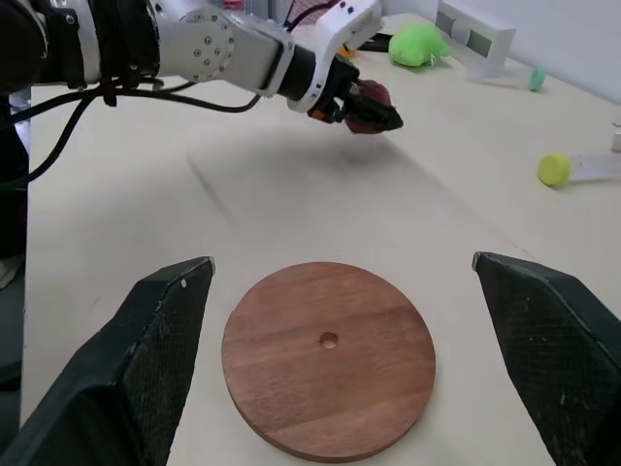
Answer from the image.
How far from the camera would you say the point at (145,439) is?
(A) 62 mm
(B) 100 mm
A
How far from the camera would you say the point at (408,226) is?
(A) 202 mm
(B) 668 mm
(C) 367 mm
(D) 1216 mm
C
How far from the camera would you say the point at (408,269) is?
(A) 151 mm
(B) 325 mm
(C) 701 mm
B
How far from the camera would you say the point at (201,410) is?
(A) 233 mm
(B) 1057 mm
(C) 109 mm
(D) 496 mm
A
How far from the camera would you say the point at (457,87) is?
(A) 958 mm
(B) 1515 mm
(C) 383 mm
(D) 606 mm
D
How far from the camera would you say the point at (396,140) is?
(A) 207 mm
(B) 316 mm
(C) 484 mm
C
